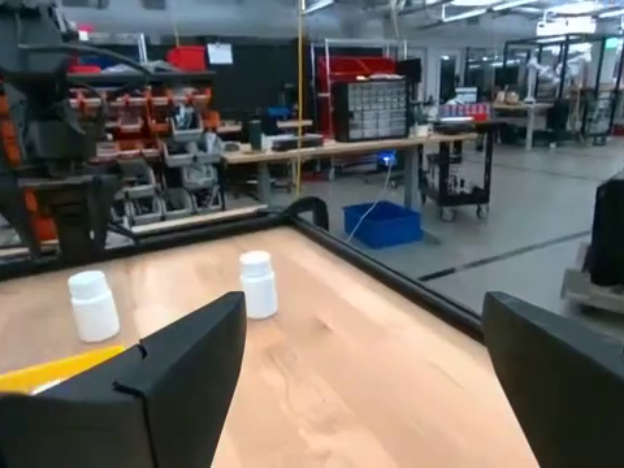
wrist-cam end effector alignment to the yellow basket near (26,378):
24.6 centimetres to the left, then 16.8 centimetres down
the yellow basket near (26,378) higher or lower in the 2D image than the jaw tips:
lower
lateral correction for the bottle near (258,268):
left
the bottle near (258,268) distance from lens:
46.6 centimetres
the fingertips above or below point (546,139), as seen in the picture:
below
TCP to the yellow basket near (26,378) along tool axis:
17.5 centimetres
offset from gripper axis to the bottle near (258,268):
8.2 centimetres to the left, then 14.1 centimetres down
